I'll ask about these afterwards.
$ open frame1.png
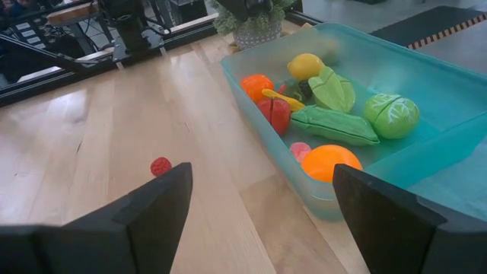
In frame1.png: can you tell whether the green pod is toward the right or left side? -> right
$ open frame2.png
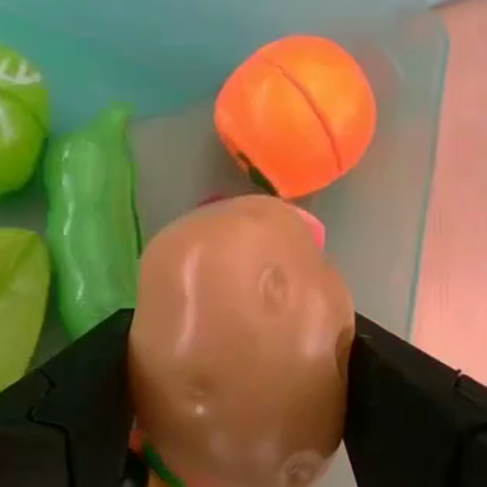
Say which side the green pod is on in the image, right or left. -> left
